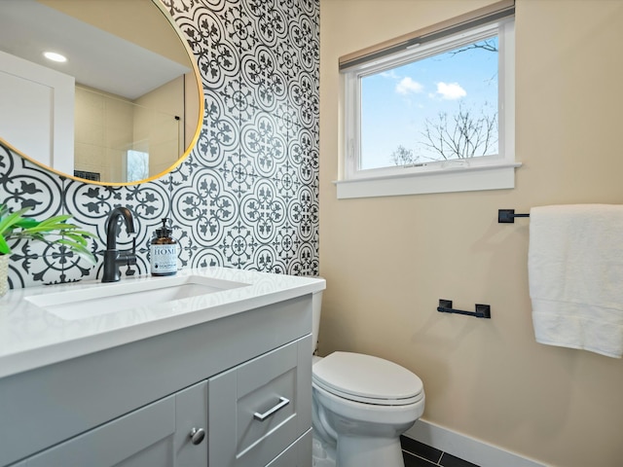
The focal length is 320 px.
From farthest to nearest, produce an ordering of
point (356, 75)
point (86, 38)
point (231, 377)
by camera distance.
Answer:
1. point (356, 75)
2. point (86, 38)
3. point (231, 377)

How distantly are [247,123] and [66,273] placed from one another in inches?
35.9

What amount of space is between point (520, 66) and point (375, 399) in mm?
1442

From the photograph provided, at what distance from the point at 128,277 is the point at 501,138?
1.59 meters

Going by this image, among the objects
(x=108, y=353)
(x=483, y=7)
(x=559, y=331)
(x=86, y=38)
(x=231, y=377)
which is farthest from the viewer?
(x=483, y=7)

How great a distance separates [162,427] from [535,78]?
168 cm

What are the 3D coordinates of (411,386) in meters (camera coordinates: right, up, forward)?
(0.38, -0.59, 1.23)

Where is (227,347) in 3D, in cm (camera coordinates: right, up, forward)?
(-19, -25, 71)

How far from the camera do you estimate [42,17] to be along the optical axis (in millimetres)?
896

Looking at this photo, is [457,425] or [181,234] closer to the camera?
[181,234]

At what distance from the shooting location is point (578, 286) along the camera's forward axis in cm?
113

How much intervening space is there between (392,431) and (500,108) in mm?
1411

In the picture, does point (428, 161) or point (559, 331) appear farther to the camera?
point (428, 161)

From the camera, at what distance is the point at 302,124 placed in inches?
70.2

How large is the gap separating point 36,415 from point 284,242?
125 centimetres

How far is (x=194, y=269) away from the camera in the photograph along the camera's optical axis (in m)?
1.23

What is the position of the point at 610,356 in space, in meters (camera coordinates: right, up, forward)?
(1.00, -0.41, 1.07)

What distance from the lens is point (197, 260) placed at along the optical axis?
1257 millimetres

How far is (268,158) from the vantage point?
156 centimetres

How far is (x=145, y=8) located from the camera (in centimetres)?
110

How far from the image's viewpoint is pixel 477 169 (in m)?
1.38

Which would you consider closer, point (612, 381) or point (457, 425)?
point (612, 381)

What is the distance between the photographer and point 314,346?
1753mm
